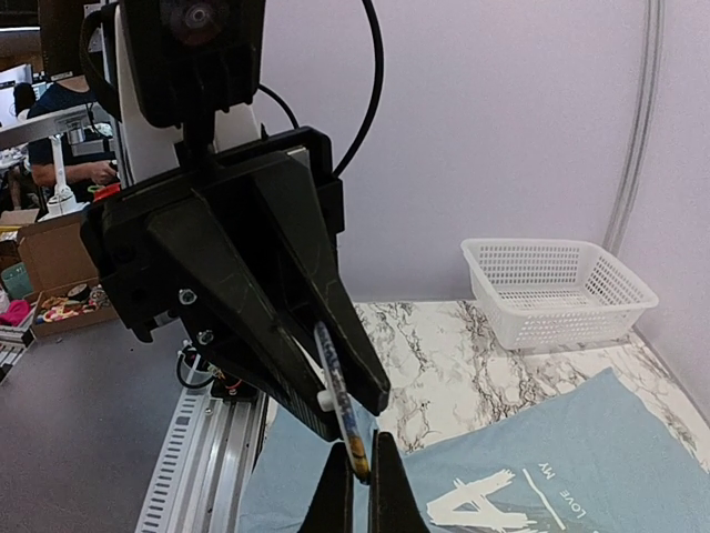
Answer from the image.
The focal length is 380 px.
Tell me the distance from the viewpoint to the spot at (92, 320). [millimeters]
625 mm
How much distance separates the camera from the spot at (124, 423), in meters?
0.446 m
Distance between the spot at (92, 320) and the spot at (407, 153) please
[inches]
26.6 in
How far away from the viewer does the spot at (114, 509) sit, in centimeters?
33.1 cm
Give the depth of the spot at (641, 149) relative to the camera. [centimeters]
62.0 cm
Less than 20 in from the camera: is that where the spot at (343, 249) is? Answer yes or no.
No
